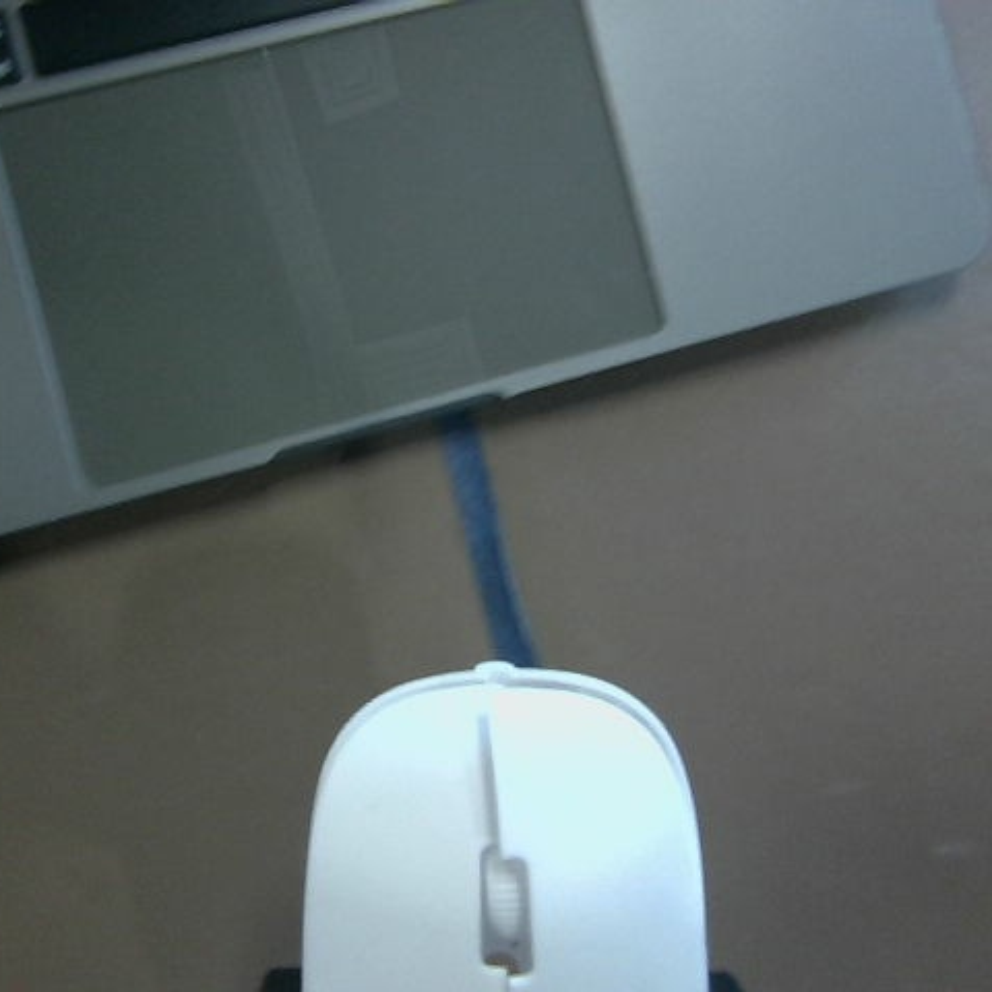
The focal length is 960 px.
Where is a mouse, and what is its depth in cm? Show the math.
Position in the image: (503, 838)
Edge pixels: (311, 826), (697, 826)
Size in the image = 697 − 311 = 386 px
Physical size ≈ 5.0 cm
Distance from the camera = focal length × physical size ÷ size in the image = 960 × 5.0 ÷ 386 = 12.4 cm
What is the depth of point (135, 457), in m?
0.194
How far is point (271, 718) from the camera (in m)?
0.203
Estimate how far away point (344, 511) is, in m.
0.205
